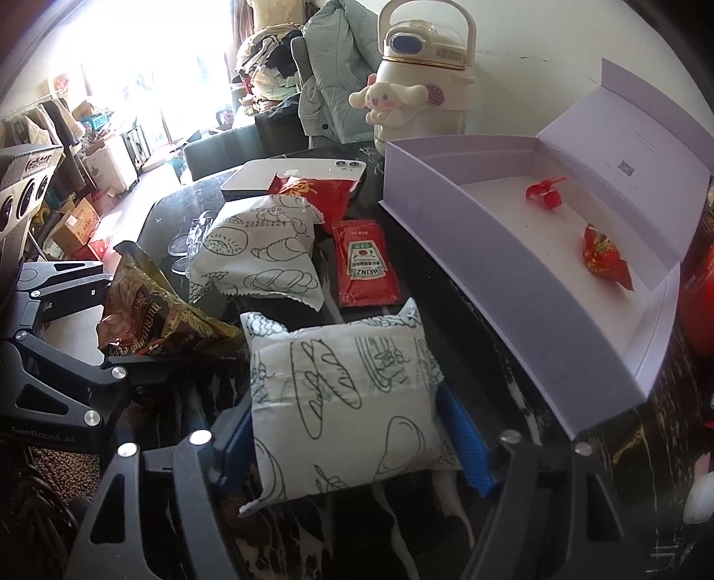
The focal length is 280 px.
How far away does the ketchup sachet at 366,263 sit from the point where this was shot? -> Approximately 17.4 centimetres.
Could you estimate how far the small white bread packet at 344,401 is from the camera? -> Approximately 8.3 centimetres.
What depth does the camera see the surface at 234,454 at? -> Approximately 6.8 centimetres.
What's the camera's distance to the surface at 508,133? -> Approximately 56.0 centimetres.
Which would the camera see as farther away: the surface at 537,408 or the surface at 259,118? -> The surface at 259,118.
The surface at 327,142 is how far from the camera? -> Approximately 71.9 centimetres.
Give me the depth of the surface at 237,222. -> Approximately 14.7 centimetres.
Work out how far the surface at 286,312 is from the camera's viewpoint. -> Approximately 16.2 centimetres.
